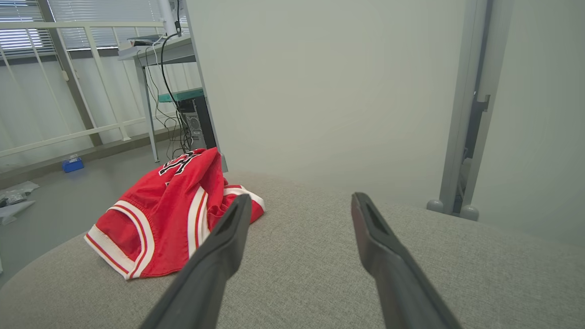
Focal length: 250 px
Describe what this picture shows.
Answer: A crumpled red and white garment lies on a grey surface in front of pale partition panels, with two dark gripper fingers in the foreground and a desk with dangling cables in the background.
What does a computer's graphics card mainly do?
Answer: It produces the images that are shown on the screen.
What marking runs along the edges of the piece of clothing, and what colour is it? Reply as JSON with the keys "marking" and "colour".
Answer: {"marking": "stripes", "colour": "white"}
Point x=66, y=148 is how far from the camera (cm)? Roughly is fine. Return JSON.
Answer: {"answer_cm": 213}
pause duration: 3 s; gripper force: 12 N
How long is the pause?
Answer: The pause lasts 3 seconds.
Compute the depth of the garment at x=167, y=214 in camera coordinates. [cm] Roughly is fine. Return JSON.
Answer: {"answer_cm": 34}
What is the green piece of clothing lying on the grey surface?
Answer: It's red, a crumpled jersey.
